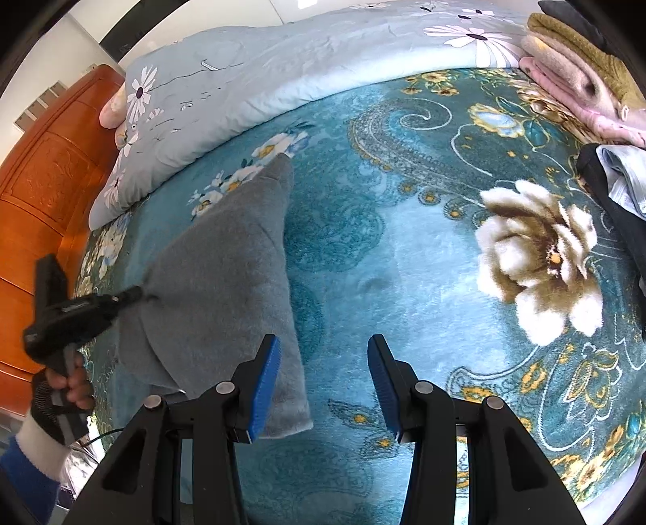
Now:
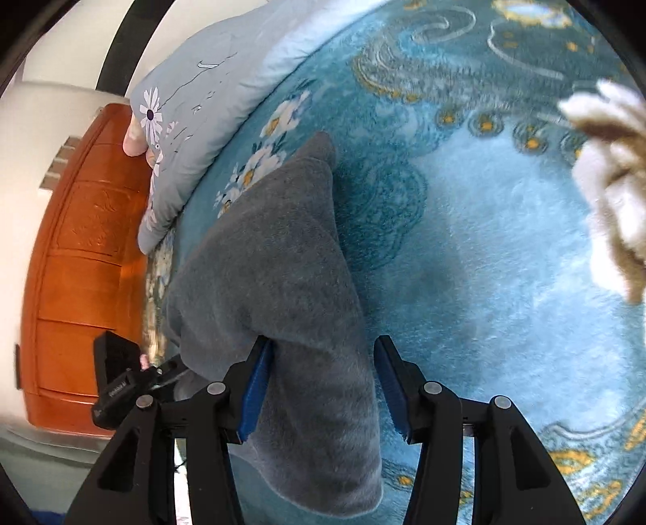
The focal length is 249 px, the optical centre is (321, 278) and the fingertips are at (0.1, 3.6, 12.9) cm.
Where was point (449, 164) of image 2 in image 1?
[400, 217]
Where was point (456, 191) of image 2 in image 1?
[402, 233]
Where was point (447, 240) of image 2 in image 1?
[392, 259]
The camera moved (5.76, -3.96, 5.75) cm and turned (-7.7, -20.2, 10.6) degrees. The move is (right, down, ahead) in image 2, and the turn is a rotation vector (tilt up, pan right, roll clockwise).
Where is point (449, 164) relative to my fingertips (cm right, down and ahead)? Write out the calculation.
In image 1: (400, 217)
Lens distortion: too large to triangulate
Depth by eye ≈ 11.3 cm
Right of the camera ≈ 7.0 cm
Down from the camera ≈ -6.2 cm
Offset = (right, down, depth) − fingertips = (7.0, -6.2, 11.3) − (0.1, 3.6, 12.9) = (6.9, -9.8, -1.6) cm
Is that point where the fingertips would close? no
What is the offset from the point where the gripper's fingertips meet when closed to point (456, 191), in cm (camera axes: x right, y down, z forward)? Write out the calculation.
In image 1: (402, 233)
Lens distortion: too large to triangulate
Depth by eye ≈ 10.9 cm
Right of the camera ≈ 7.0 cm
Down from the camera ≈ -4.5 cm
Offset = (right, down, depth) − fingertips = (7.0, -4.5, 10.9) − (0.1, 3.6, 12.9) = (6.9, -8.1, -2.0) cm
Is that point where the fingertips would close? no
